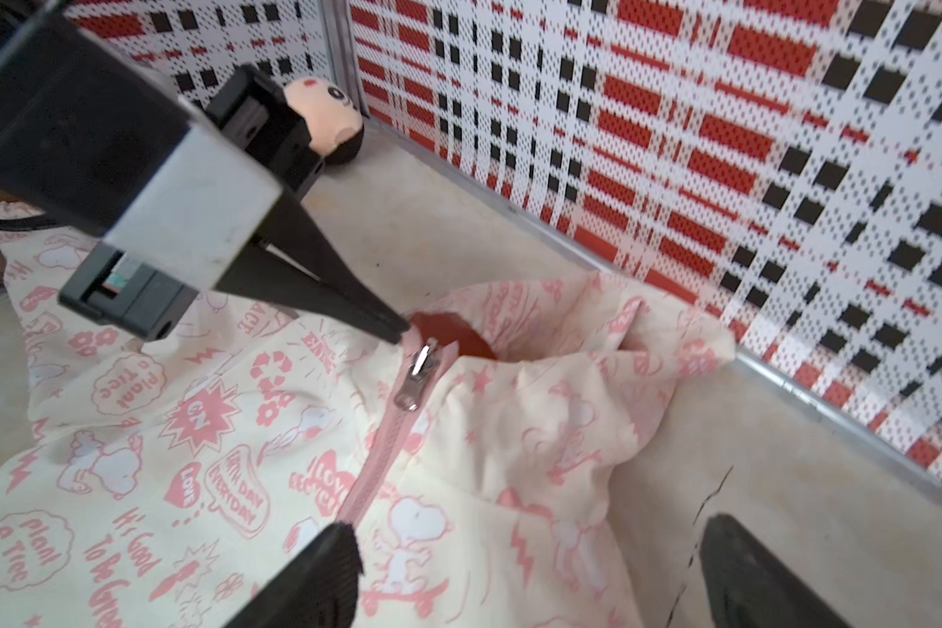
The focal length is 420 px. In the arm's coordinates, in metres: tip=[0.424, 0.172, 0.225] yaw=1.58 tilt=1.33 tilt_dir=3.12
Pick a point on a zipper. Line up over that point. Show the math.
Zipper: at (426, 363)
Spot straight below the gripper: below the picture
Offset right in the picture: about -0.044 m
Offset up in the picture: about 0.114 m
Picture right, in the arm's axes = (cos(yaw), sin(yaw)) = (cos(1.58), sin(1.58)) = (-0.009, 1.000)
Picture up, in the arm's axes = (-sin(yaw), cos(yaw)) = (-1.000, -0.009)
Move = offset right * picture right + offset up * picture up = -0.044 * (-0.009, 1.000) + 0.114 * (-1.000, -0.009) = (-0.114, -0.045) m
Target = tip + move = (0.424, 0.172) + (-0.114, -0.045) = (0.310, 0.127) m
Length of the move = sqrt((-0.114)^2 + (-0.045)^2) = 0.123 m
Lined up to begin with (within 0.02 m)? 0.123 >= 0.02, so no
